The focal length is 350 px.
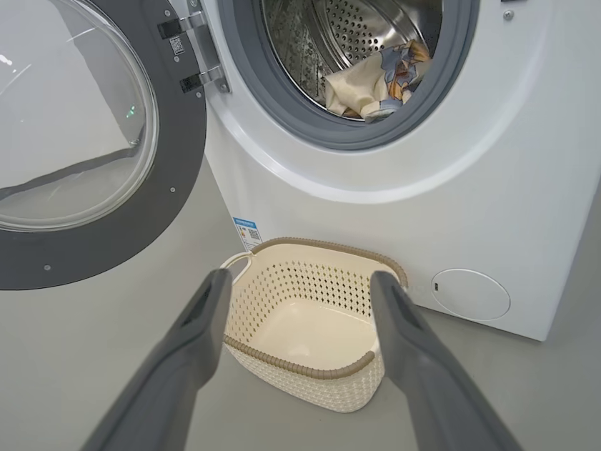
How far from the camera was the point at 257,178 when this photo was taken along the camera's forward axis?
0.585 m

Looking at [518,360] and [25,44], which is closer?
[25,44]

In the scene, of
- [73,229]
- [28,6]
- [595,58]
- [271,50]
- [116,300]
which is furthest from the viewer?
[116,300]

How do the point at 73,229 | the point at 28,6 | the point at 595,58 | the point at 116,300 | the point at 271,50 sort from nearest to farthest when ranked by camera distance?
the point at 595,58 < the point at 28,6 < the point at 73,229 < the point at 271,50 < the point at 116,300

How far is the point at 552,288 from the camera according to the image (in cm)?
41.4

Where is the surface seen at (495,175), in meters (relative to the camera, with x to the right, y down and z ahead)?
(0.203, -0.052, 0.369)

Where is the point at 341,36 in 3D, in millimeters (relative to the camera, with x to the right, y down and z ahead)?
(79, -362, 664)

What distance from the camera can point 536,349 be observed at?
487mm

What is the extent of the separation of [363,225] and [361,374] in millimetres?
212

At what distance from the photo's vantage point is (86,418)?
553 mm

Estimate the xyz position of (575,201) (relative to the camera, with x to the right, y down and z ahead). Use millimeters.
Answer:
(266, -23, 341)

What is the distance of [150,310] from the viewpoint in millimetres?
727

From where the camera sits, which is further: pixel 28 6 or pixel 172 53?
pixel 172 53

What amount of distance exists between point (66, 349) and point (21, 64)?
1.880 feet

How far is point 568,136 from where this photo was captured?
1.022 ft

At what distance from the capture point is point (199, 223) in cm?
95.8

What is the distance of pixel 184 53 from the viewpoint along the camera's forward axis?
0.462 m

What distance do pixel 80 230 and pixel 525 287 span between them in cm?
56.3

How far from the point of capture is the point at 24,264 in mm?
411

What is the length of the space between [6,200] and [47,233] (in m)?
0.057

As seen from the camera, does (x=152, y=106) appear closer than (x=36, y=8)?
No

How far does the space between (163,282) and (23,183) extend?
1.442 feet

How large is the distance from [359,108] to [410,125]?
0.120m
